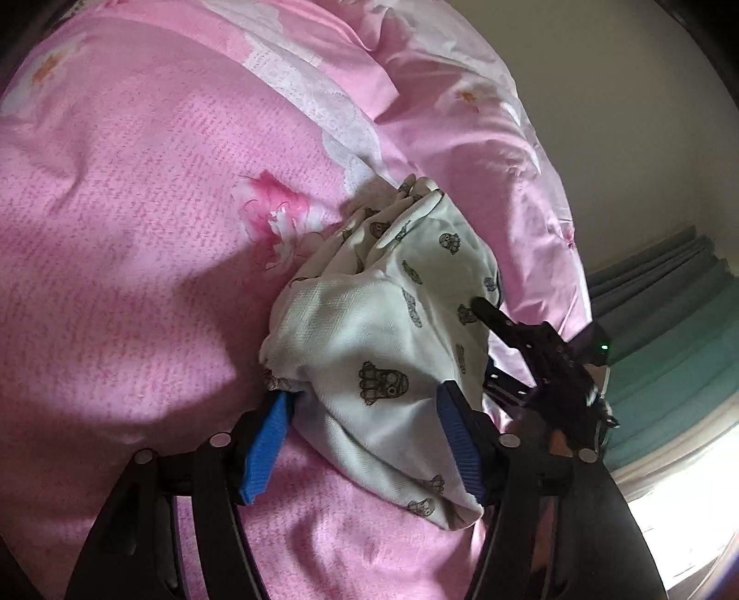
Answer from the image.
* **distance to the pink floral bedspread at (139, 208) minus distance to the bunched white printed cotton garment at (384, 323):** -5.4 cm
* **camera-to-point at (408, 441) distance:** 11.7 cm
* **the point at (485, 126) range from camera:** 29.9 cm
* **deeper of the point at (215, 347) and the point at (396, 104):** the point at (396, 104)
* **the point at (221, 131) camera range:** 9.3 cm
